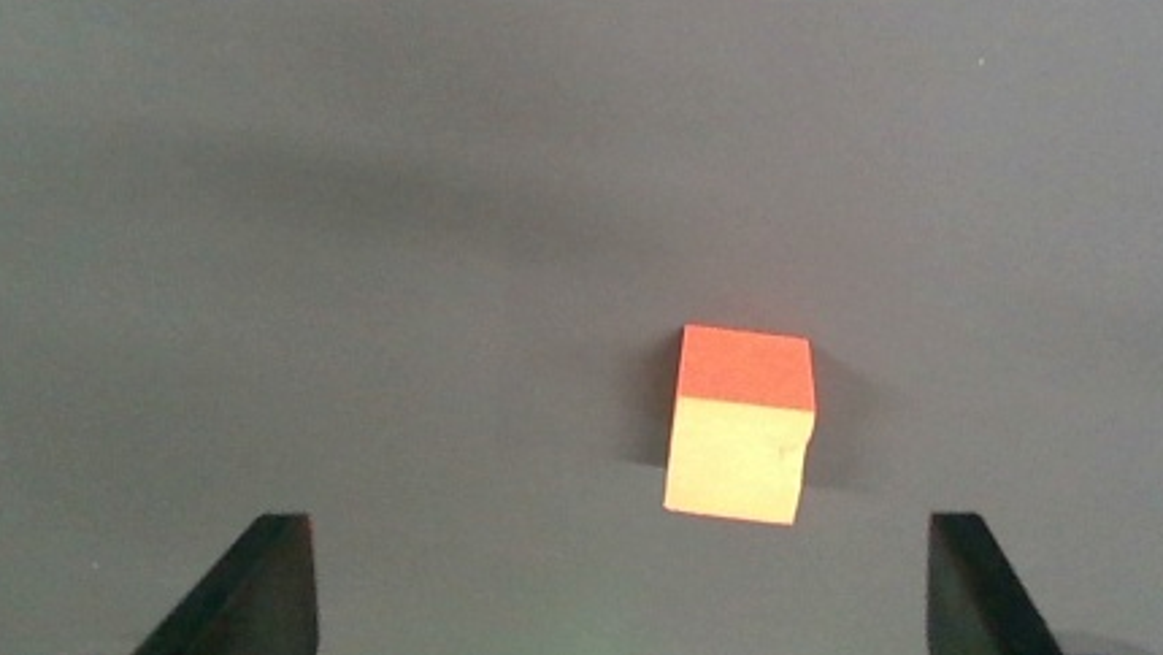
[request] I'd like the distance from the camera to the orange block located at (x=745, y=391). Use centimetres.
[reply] 46.1 cm
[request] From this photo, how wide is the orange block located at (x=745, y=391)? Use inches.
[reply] 2.4 in
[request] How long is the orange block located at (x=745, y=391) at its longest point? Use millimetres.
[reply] 85 mm
